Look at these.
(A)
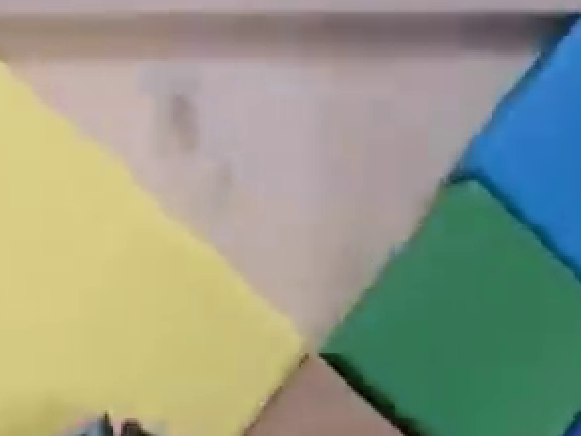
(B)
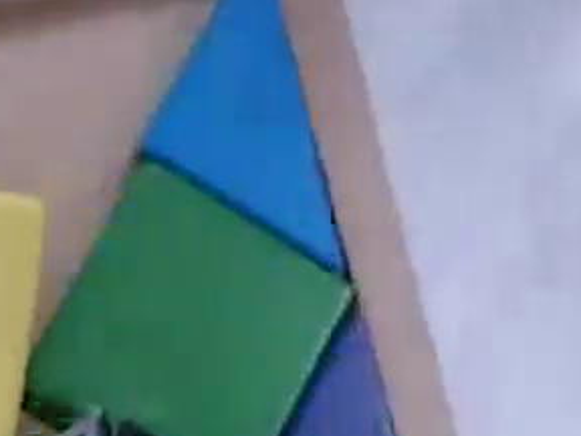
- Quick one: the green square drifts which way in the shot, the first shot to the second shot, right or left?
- left
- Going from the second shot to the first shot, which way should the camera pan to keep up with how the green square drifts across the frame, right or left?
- right
